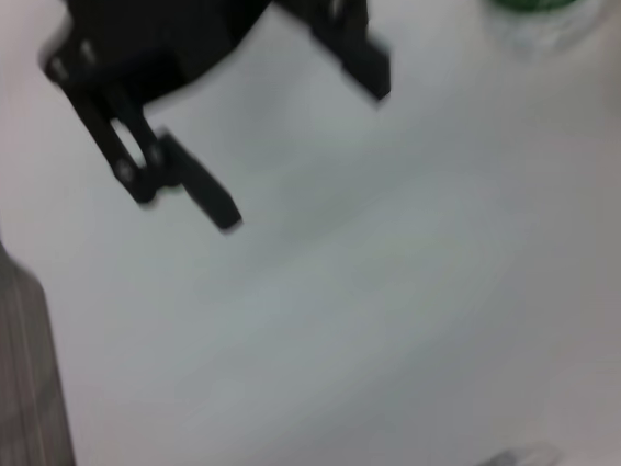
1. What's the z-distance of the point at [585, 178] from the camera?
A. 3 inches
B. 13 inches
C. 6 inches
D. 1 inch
B
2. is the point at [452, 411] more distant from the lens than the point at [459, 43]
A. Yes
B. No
B
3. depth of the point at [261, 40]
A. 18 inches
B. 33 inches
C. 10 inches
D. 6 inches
A
